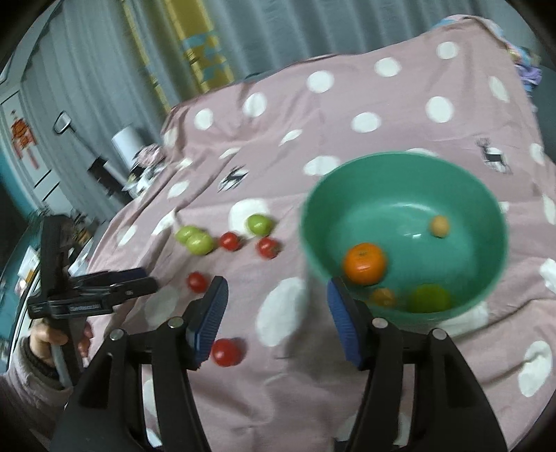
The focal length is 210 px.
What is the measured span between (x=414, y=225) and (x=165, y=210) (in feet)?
1.667

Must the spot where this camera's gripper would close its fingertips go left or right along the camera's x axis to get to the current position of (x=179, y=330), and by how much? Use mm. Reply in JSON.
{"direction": "left", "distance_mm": 39}

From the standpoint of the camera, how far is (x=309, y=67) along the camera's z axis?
47.5cm

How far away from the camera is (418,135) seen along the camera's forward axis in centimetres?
36.4

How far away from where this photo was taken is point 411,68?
352 mm

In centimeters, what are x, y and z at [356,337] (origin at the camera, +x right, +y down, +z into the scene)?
(2.8, 4.1, 6.7)

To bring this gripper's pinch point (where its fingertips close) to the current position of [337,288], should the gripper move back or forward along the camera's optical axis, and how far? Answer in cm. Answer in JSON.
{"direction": "back", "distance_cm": 3.2}

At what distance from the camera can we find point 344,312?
82 millimetres

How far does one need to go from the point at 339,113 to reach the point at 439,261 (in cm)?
44.4

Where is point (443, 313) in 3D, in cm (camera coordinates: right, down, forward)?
(9.8, 5.2, 9.1)

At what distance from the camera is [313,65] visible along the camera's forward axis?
0.471 m

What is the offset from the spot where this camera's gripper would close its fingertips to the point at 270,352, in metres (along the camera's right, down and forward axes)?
(-0.009, 0.072, 0.032)

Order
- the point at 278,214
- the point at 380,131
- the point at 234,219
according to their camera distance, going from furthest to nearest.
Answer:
1. the point at 380,131
2. the point at 234,219
3. the point at 278,214

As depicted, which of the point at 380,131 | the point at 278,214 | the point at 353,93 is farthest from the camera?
the point at 353,93

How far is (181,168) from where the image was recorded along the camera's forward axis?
2.092ft

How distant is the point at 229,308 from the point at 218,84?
1.065 meters

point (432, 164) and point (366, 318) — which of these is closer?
point (366, 318)

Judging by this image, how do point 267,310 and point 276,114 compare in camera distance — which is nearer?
point 267,310

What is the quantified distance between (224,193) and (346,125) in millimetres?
334

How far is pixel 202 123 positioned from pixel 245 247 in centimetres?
52.8

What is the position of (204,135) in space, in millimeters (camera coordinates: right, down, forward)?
(-250, -306, 634)

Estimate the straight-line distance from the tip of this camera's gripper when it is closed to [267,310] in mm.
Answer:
91

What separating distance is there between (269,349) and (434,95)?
0.593m

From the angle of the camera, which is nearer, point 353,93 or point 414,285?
point 414,285

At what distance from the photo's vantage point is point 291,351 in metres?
0.148

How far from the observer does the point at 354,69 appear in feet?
1.434

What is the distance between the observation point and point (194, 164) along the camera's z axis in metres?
0.595
